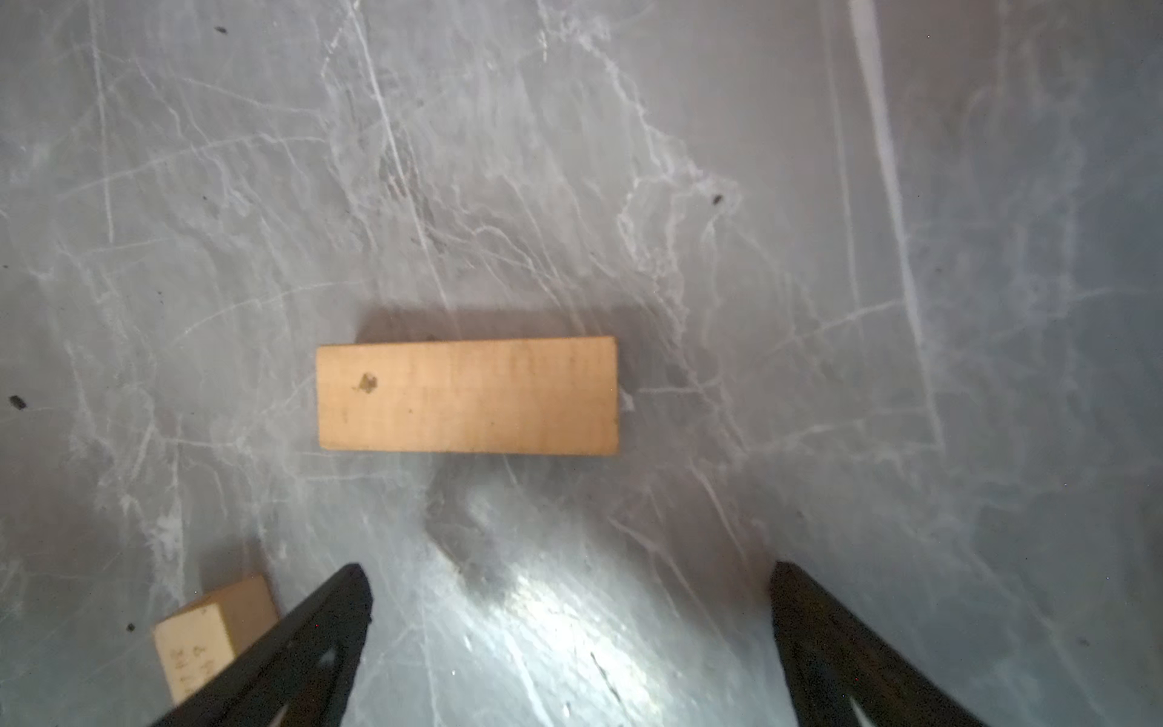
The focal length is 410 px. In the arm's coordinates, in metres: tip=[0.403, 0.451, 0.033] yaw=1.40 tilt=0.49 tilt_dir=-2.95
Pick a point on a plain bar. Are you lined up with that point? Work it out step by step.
Plain bar: at (467, 395)
Going straight down, the gripper lands at: (573, 556)
Offset right in the picture ≈ -0.022 m
Offset up in the picture ≈ 0.041 m
Picture right, in the arm's axes = (cos(yaw), sin(yaw)) = (cos(1.40), sin(1.40)) = (0.170, 0.985)
Picture up, in the arm's axes = (-sin(yaw), cos(yaw)) = (-0.985, 0.170)
Move = offset right · picture right + offset up · picture up = -0.022 · (0.170, 0.985) + 0.041 · (-0.985, 0.170) = (-0.044, -0.015) m
New position = tip + move = (0.403, 0.451) + (-0.044, -0.015) = (0.359, 0.436) m
Distance to move = √((-0.044)² + (-0.015)²) = 0.046 m
Lined up (within 0.02 m)? 0.046 ≥ 0.02, so no
